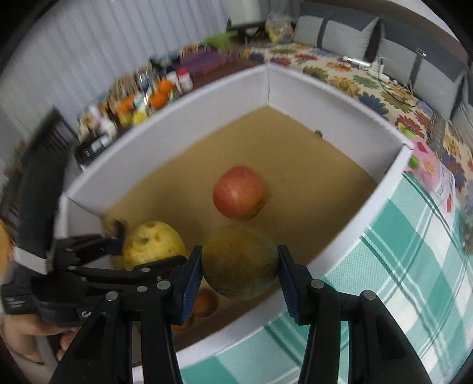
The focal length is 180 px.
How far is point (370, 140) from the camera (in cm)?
21.2
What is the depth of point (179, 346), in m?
0.180
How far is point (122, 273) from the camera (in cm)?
10.2
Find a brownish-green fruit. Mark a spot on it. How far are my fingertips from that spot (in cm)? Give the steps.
Where the fingertips would meet: pixel (240, 253), depth ≈ 12.9 cm
Brownish-green fruit: pixel (240, 263), depth ≈ 9.7 cm
Forward = object depth - fingertip depth = 9.7 - 12.9 = -3.2 cm
Right of the fingertips ≈ 0.0 cm
Down from the fingertips ≈ -0.3 cm
Total distance = √(forward² + right² + down²) = √((-3.2)² + 0.0² + (-0.3)²) = 3.2 cm
